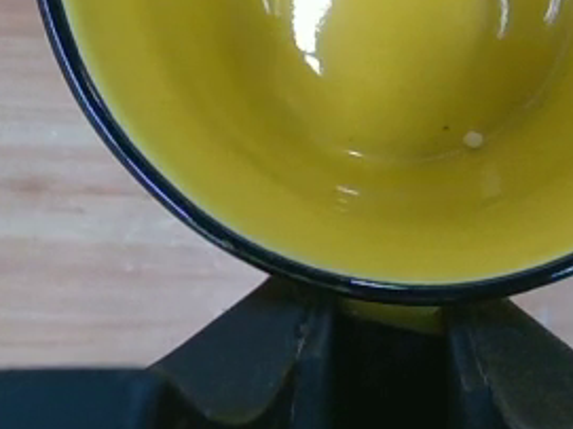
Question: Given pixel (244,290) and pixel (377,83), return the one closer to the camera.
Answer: pixel (377,83)

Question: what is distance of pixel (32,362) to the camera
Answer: 27.2 centimeters

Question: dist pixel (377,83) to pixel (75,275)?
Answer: 16.6 centimeters

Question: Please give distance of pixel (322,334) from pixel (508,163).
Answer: 4.5 centimeters

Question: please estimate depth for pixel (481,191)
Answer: 11.8 centimeters

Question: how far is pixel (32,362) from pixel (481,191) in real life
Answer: 19.3 centimeters

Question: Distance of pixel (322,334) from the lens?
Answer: 9.4 centimeters

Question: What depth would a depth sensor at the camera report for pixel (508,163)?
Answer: 12.1 centimeters

